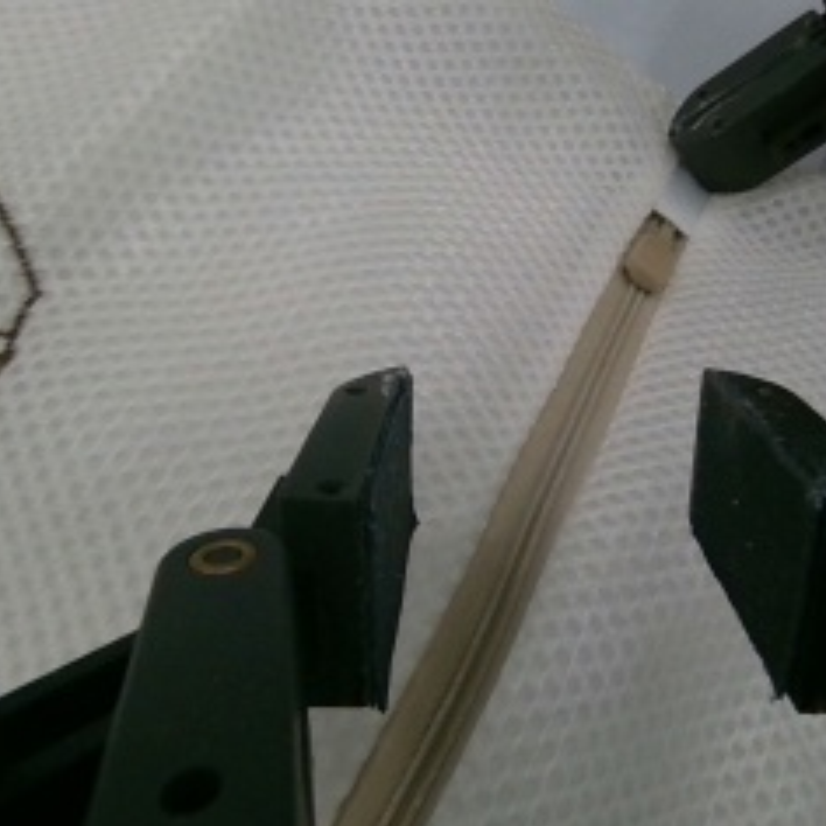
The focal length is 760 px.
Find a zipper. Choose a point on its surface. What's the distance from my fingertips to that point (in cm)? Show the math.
Where the fingertips would meet: pixel (547, 433), depth ≈ 11.2 cm
Zipper: pixel (579, 404), depth ≈ 15.9 cm
Forward = object depth − fingertip depth = 15.9 − 11.2 = 4.7 cm
Right of the fingertips ≈ 1.1 cm
Down from the fingertips ≈ -0.5 cm
Total distance = √(forward² + right² + down²) = √(4.7² + 1.1² + (-0.5)²) = 4.9 cm
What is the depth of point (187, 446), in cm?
12.2
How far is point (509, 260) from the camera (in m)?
0.169
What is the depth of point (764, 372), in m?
0.172
